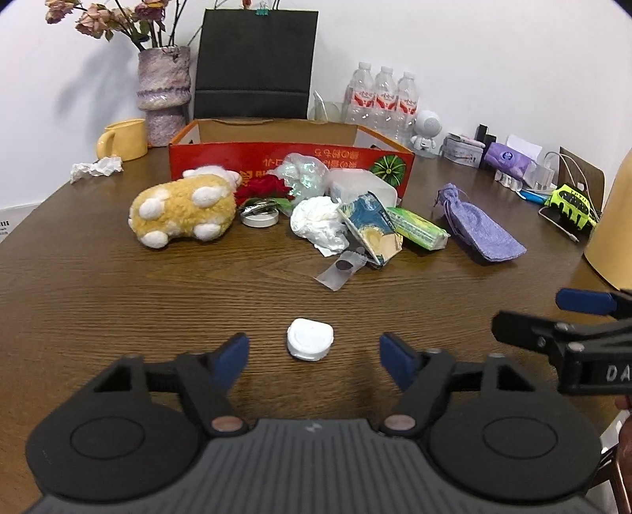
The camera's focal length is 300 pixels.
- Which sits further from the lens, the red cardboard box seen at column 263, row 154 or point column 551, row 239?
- point column 551, row 239
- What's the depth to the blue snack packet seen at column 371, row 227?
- 26.0 centimeters
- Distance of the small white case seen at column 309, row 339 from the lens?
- 17.2 centimeters
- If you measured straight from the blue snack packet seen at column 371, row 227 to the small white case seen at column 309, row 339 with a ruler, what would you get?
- 12.9 centimeters
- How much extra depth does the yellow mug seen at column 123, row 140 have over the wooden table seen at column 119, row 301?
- 26.6 centimeters
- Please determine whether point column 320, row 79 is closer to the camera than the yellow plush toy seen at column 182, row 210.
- no
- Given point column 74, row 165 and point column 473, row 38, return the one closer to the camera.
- point column 74, row 165
